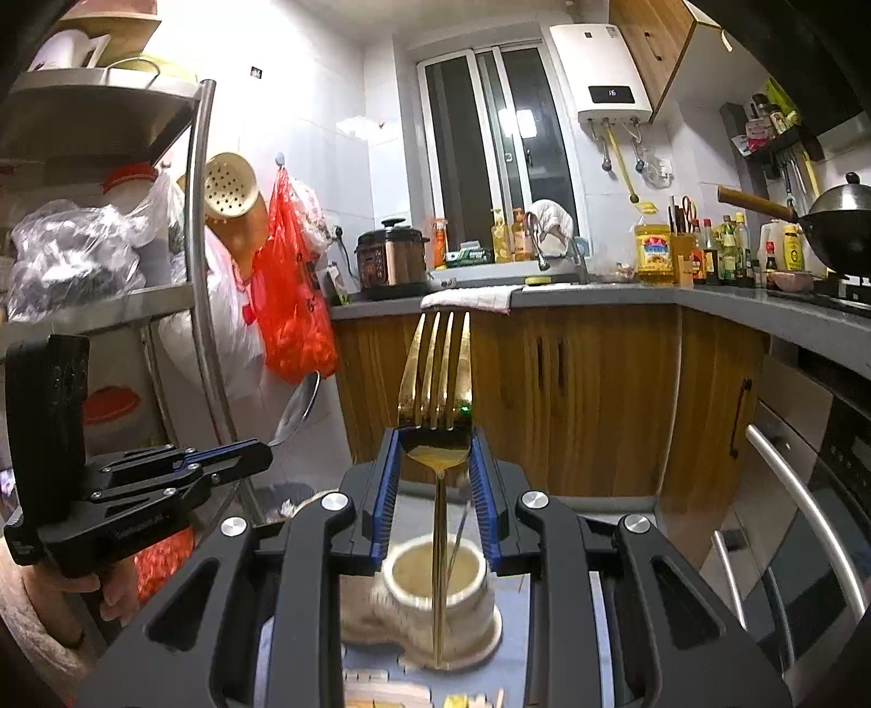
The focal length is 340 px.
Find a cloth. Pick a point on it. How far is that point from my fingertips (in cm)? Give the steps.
Where the fingertips would meet: at (434, 450), depth ≈ 12.9 cm
Cloth: at (494, 298), depth ≈ 93.2 cm
Forward = object depth - fingertip depth = 93.2 - 12.9 = 80.3 cm
Right of the fingertips ≈ 17.8 cm
Down from the fingertips ≈ -20.5 cm
Straight-line distance = √(forward² + right² + down²) = √(80.3² + 17.8² + (-20.5)²) = 84.8 cm
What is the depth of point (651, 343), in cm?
81.0
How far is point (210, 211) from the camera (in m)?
0.692
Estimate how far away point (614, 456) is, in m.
0.927
